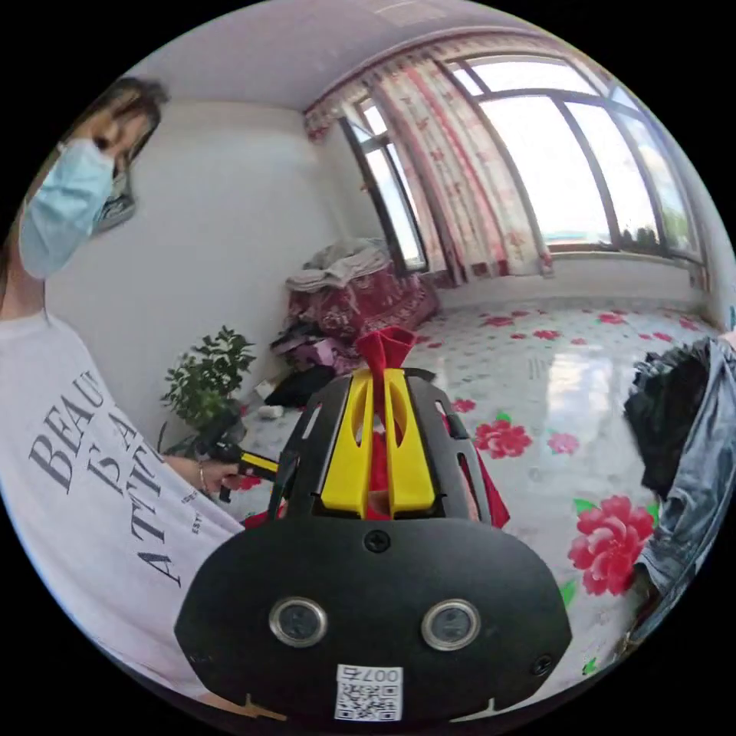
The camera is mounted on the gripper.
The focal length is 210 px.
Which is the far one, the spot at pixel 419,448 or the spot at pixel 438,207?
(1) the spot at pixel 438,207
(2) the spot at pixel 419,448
(1)
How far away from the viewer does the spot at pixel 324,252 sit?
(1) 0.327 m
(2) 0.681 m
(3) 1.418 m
(3)
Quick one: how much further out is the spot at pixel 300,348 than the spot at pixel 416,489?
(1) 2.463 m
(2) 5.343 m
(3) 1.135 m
(3)
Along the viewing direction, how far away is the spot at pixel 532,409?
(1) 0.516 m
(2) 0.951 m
(1)
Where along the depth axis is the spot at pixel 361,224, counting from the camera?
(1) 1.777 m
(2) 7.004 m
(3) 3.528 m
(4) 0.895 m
(1)
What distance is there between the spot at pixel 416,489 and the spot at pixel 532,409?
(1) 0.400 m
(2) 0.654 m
(2)
